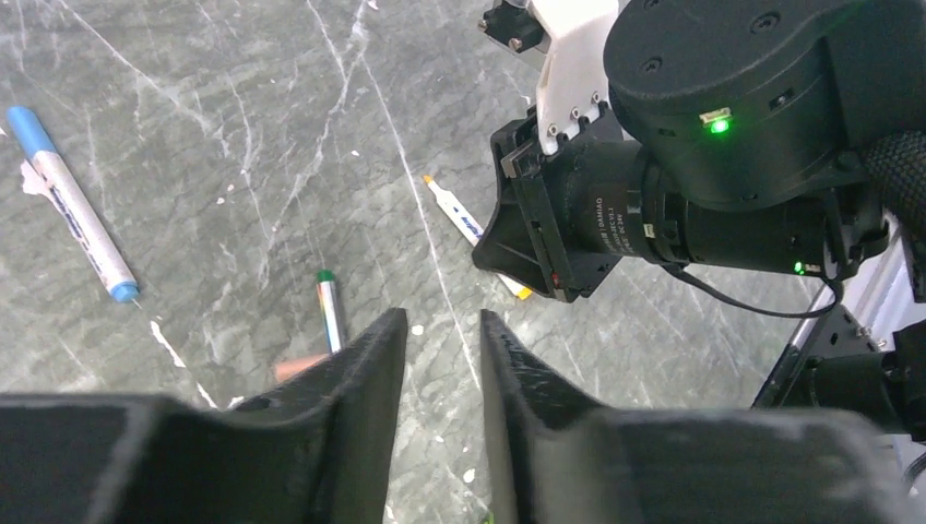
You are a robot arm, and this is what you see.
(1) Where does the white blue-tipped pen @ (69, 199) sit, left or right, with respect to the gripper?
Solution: left
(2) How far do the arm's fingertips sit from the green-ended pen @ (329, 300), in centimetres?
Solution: 15.1
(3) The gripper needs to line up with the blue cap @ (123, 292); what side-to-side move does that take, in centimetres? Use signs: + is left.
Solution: 17.2
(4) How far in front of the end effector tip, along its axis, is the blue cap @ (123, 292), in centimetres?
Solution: 6.2
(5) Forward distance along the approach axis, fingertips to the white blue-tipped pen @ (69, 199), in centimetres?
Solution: 10.4
